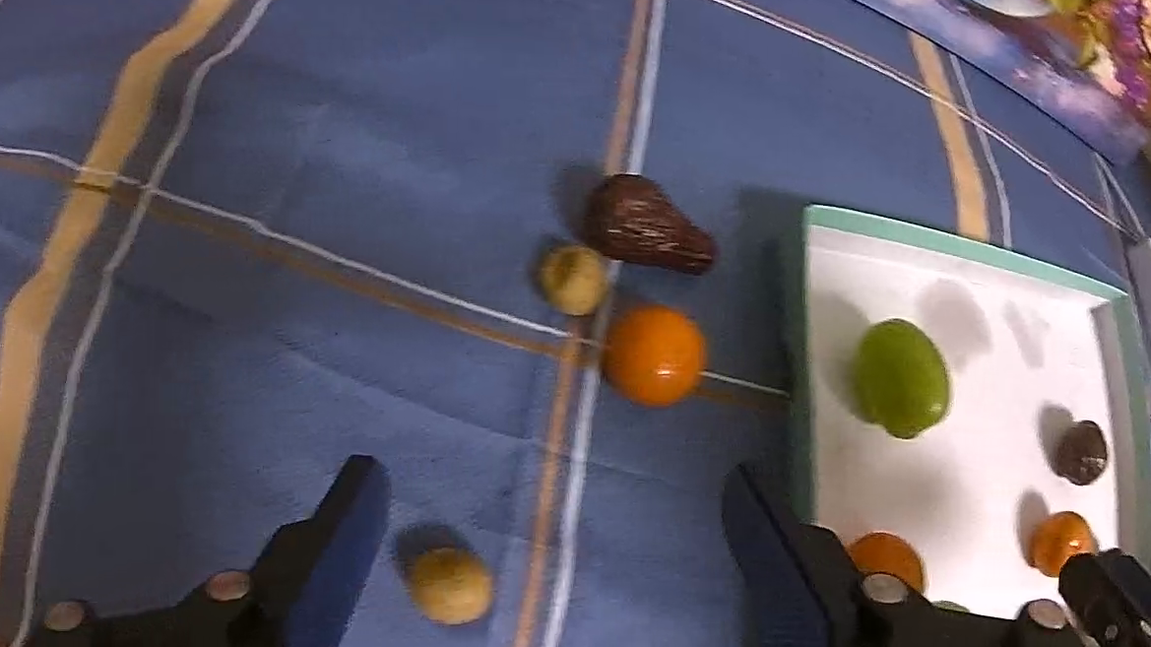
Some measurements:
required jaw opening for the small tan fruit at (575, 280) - 2.6 centimeters.
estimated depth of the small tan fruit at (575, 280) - 21.0 centimeters.
